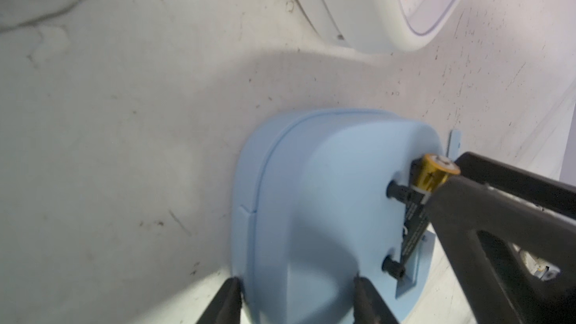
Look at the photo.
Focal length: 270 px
Question: State the lateral offset of the light blue alarm near (307, 221) with respect to the gripper tips. Measure in centimeters. Answer in JSON. Positive means left.
Answer: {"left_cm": -0.2}

